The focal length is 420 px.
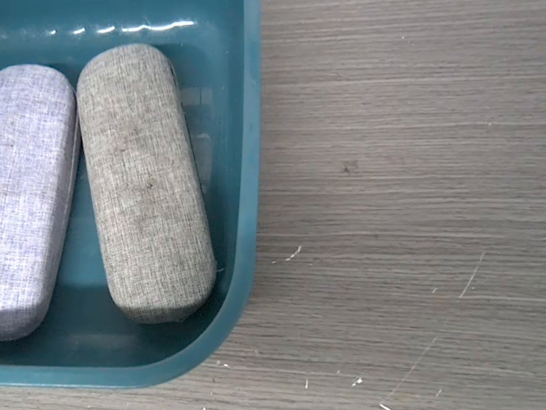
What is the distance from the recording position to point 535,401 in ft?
0.709

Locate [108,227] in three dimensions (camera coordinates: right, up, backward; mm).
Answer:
(-84, -10, -201)

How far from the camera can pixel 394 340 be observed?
0.226 m

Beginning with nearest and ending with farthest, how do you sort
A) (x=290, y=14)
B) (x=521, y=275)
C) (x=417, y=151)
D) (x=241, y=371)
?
1. (x=241, y=371)
2. (x=521, y=275)
3. (x=417, y=151)
4. (x=290, y=14)

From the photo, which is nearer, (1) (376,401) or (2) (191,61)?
(1) (376,401)

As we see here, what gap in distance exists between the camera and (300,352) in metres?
0.222

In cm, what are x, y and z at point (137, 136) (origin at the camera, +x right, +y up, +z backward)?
(-7.3, 3.3, -21.6)

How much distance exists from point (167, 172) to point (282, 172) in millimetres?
80

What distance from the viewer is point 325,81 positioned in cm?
28.9

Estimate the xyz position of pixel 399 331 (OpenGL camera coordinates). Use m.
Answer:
(0.064, -0.063, -0.228)

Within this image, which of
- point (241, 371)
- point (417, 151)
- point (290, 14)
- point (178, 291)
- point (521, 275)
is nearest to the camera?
point (178, 291)

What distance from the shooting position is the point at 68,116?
0.762 feet

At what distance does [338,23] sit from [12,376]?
27.6cm

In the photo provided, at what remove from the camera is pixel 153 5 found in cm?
27.9

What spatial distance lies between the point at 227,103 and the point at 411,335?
16.2 cm

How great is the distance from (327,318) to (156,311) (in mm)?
93

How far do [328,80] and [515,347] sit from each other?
175 millimetres

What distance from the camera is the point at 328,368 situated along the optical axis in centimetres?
21.9

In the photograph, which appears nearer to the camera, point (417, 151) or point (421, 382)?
point (421, 382)

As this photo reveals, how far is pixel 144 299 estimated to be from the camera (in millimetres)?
193

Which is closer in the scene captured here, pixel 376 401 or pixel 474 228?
pixel 376 401

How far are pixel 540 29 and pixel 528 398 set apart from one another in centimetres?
20.3

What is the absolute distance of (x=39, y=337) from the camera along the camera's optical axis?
0.208 meters
